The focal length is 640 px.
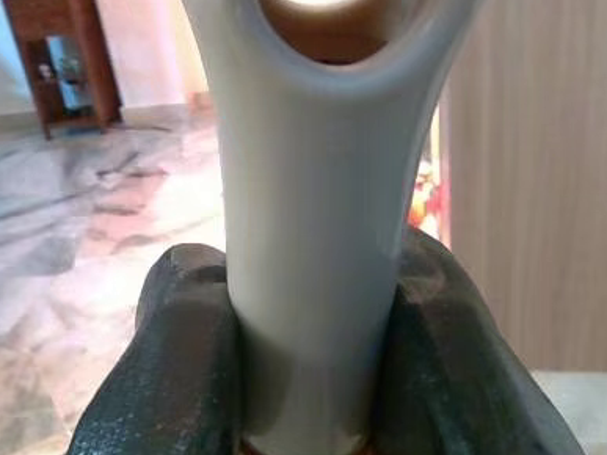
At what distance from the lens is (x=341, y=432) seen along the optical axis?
8.5cm

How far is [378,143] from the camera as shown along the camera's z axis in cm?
6.3

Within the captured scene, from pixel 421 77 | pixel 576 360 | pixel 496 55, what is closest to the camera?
pixel 421 77

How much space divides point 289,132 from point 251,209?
0.01 metres

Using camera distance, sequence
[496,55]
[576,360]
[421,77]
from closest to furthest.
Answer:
[421,77] → [496,55] → [576,360]

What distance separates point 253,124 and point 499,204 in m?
0.98

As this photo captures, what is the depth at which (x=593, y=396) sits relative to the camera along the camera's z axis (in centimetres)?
107.3

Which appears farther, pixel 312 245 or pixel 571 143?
pixel 571 143

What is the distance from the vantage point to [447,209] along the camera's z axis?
1016 millimetres

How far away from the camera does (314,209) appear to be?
0.216ft

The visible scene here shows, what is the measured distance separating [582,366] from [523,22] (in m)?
0.59

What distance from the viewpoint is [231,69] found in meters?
0.06

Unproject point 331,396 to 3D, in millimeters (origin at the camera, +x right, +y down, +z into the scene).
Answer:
(3, 21, 80)

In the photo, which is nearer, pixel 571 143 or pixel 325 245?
pixel 325 245

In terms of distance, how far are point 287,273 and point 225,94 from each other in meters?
0.02

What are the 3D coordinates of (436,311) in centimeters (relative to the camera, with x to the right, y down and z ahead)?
(1.5, 1.0, 7.6)

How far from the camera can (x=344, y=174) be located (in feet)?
0.21

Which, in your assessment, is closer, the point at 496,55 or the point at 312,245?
the point at 312,245

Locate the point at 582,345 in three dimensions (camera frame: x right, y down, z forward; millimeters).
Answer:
(463, 197, 1095)

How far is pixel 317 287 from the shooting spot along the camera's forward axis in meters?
0.07

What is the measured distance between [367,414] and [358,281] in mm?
26

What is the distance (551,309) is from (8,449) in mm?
993

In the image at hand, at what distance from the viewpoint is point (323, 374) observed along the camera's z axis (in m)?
0.08
